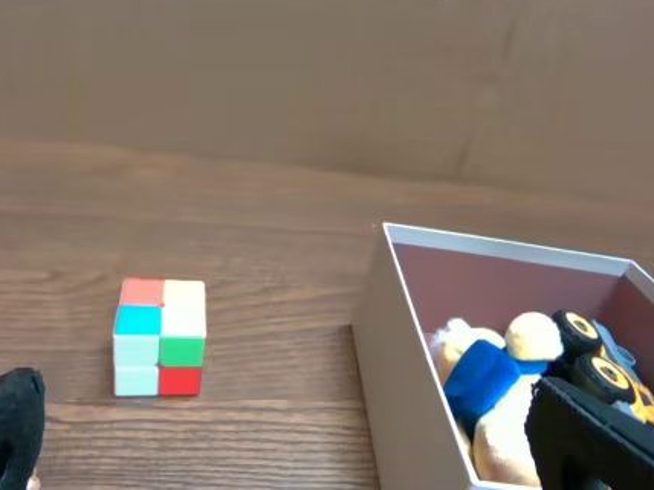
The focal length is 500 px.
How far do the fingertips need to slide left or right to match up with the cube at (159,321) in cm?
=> left by 7.2
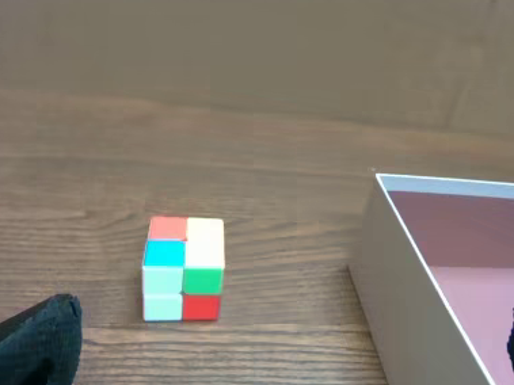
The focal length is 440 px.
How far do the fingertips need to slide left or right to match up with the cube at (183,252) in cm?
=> left by 7.3
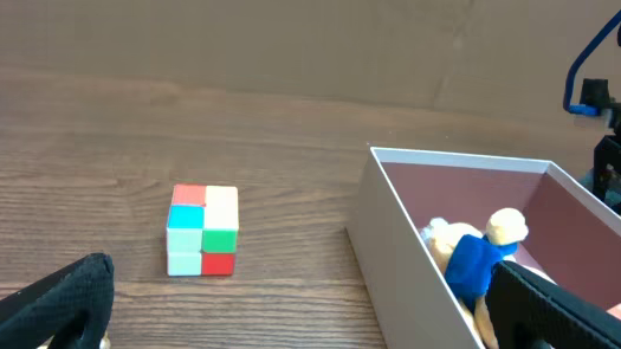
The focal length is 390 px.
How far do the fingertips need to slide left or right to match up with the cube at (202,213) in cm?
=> left by 7.4
